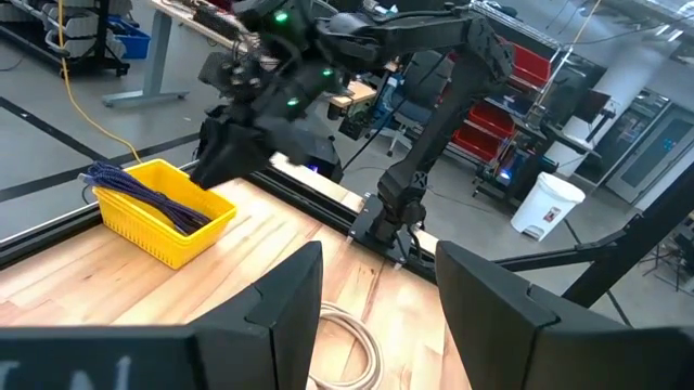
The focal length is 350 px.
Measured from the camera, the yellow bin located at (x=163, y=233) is 0.44 m away.
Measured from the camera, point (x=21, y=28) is 2.47 m away.
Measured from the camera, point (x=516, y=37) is 4.10 m away.
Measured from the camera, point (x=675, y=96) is 4.22 m away.
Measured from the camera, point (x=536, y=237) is 3.53 m away.
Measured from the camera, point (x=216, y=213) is 0.53 m away.
